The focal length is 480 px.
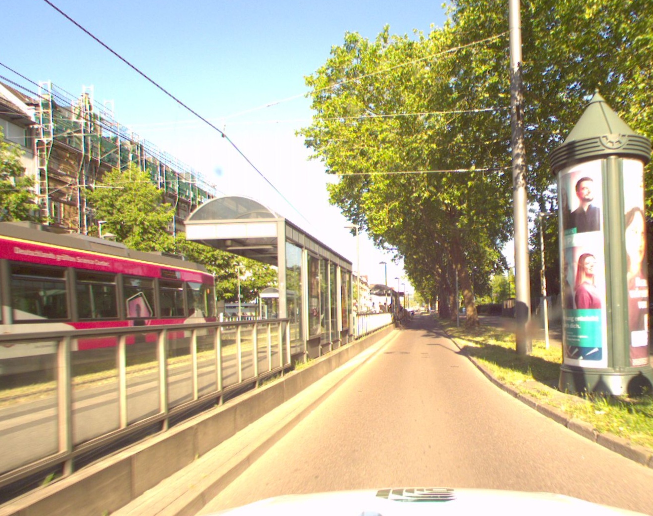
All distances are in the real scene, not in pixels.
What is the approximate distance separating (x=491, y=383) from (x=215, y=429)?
6.59m

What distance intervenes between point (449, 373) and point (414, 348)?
8.34 metres

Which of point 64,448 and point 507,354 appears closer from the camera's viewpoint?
point 64,448

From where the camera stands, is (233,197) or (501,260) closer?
(233,197)

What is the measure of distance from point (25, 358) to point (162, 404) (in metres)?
7.78

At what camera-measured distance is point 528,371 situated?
10.1 m

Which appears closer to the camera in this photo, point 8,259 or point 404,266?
point 8,259

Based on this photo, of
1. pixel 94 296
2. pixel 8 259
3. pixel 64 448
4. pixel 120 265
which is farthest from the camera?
pixel 120 265

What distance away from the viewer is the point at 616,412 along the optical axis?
557 cm

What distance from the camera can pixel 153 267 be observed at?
15.9 metres

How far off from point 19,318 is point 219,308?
10.4 metres

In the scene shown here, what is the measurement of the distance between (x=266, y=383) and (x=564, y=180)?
6.09 m

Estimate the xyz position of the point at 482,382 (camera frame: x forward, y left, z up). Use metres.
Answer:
(9.90, -3.46, -2.68)

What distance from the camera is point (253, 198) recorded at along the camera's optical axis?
30.6ft

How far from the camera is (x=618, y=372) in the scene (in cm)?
702

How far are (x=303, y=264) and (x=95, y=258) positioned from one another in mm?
6068

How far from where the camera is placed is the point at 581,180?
7725 mm

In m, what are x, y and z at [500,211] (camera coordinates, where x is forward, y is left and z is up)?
(36.15, -13.75, 3.66)

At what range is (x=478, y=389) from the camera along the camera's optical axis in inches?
349

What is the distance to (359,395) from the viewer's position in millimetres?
8799

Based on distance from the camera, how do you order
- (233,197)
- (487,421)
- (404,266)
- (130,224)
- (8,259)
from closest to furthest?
(487,421) → (233,197) → (8,259) → (130,224) → (404,266)

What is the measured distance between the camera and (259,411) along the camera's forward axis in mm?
6585

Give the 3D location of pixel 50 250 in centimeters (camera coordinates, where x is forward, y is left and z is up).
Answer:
(1186, 591, 9)
